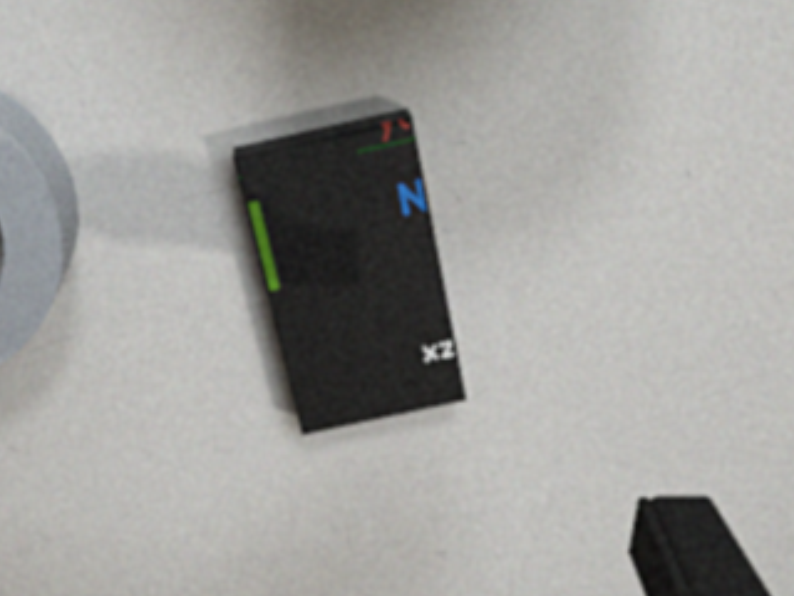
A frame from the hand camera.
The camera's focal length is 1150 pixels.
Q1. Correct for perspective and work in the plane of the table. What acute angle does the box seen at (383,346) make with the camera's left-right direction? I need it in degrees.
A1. 79

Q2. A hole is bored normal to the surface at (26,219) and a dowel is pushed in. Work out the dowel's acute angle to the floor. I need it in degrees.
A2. 90

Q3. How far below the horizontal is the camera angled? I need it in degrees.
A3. 67

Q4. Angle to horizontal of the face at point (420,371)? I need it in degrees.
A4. 0

